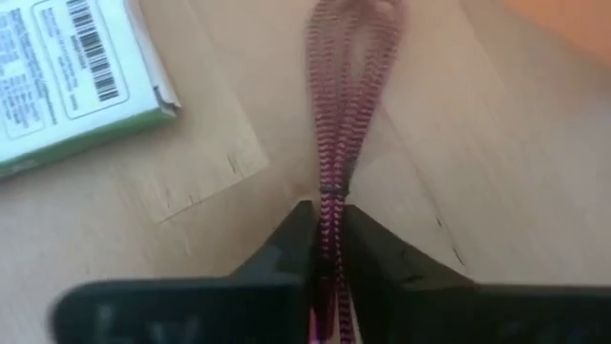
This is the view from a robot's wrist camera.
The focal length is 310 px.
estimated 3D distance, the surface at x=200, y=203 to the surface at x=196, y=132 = 0.02 m
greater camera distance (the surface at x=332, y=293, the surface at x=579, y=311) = The surface at x=332, y=293
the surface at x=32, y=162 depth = 0.09 m
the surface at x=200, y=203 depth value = 0.10 m
